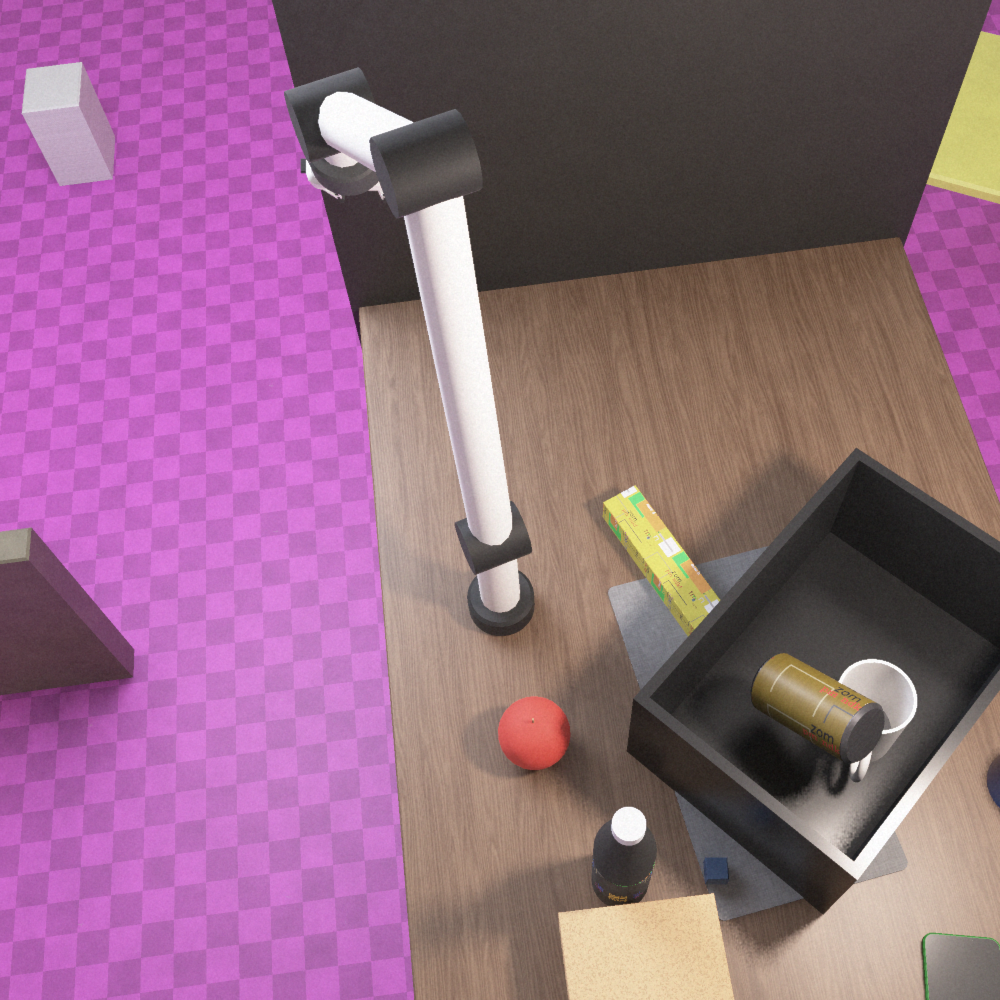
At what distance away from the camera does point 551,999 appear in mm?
1204

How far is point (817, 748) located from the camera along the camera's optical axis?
1.31 metres

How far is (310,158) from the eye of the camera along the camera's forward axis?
0.98 meters

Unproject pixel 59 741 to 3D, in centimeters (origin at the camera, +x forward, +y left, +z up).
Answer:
(225.7, 82.9, -45.5)

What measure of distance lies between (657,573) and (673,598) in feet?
0.12

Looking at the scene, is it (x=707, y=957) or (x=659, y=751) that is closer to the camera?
(x=707, y=957)

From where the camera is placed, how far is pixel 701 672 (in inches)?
52.18

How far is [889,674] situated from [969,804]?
0.553 feet

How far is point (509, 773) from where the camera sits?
131.8 centimetres

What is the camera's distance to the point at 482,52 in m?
1.30

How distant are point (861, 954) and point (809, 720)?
0.25 m

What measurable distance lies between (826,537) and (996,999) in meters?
0.52

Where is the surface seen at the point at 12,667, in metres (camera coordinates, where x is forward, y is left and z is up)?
(2.201, 0.895, -0.308)

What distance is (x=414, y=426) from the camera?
5.075 feet

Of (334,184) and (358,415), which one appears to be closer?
(334,184)

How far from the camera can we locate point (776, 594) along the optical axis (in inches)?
55.21

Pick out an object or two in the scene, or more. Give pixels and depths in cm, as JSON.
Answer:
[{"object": "bottle", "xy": [623, 858], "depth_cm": 109.8}, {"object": "can", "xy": [818, 707], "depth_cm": 117.1}]

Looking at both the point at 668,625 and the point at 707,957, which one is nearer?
the point at 707,957
